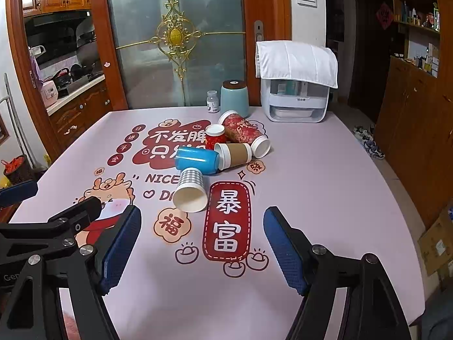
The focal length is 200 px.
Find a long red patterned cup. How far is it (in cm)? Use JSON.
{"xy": [242, 130], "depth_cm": 55.7}
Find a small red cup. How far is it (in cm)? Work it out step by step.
Location: (214, 136)
Endpoints: (205, 137), (225, 136)
Size in the image = √((225 − 205)² + (137 − 136)²) = 20 px
Physical size ≈ 5.8 cm
Distance from the camera = focal length × physical size ÷ size in the image = 200 × 5.8 ÷ 20 = 58.0 cm
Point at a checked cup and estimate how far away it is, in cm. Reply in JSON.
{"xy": [192, 190], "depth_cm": 40.7}
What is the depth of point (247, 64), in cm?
76.5
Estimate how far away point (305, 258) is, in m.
0.074
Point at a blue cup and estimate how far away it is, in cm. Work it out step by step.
Location: (197, 160)
Endpoints: (175, 156), (218, 164)
Size in the image = √((218 − 175)² + (164 − 156)²) = 44 px
Physical size ≈ 11.0 cm
Distance from the camera = focal length × physical size ÷ size in the image = 200 × 11.0 ÷ 44 = 50.0 cm
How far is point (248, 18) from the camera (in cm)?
64.4
